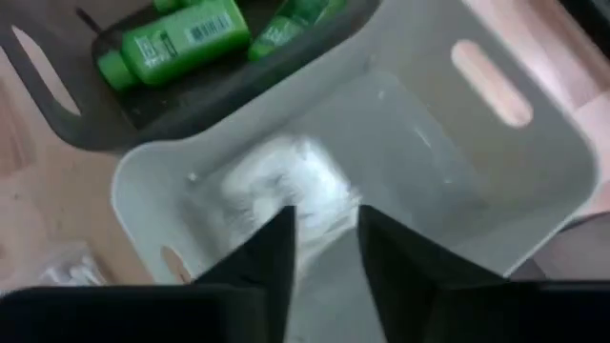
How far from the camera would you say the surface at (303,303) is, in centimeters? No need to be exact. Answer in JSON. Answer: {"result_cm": 20}
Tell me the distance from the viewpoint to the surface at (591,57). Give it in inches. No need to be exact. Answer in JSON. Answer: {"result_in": 10}
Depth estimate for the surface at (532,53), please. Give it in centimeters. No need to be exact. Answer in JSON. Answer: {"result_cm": 24}
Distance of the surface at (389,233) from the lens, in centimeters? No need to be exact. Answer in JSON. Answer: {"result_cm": 9}
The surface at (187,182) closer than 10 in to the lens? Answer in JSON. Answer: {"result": true}
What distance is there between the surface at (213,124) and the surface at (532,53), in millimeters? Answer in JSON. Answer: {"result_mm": 252}
